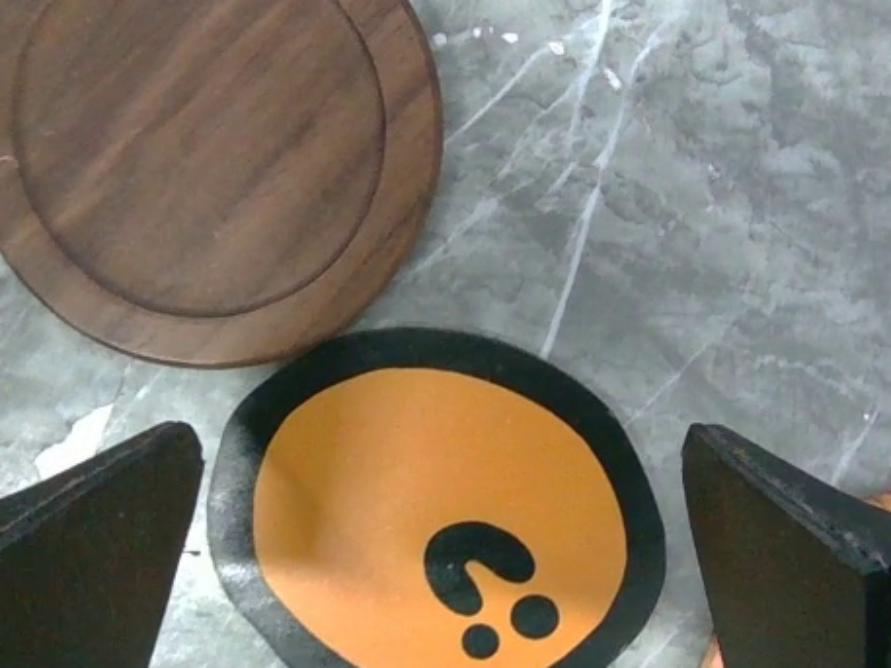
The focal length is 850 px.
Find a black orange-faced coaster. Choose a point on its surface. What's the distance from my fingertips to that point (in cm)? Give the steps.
Where the fingertips would meet: at (438, 441), depth ≈ 14.9 cm
Black orange-faced coaster: at (435, 524), depth ≈ 16.9 cm
Ahead = object depth - fingertip depth = 16.9 - 14.9 = 2.0 cm
Right of the fingertips ≈ -0.1 cm
Down from the fingertips ≈ 1.9 cm
Total distance = sqrt(ahead^2 + right^2 + down^2) = sqrt(2.0^2 + (-0.1)^2 + 1.9^2) = 2.8 cm
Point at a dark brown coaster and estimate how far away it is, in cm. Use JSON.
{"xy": [205, 135], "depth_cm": 15.7}
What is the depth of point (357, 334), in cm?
16.6
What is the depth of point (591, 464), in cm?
16.8
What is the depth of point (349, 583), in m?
0.171
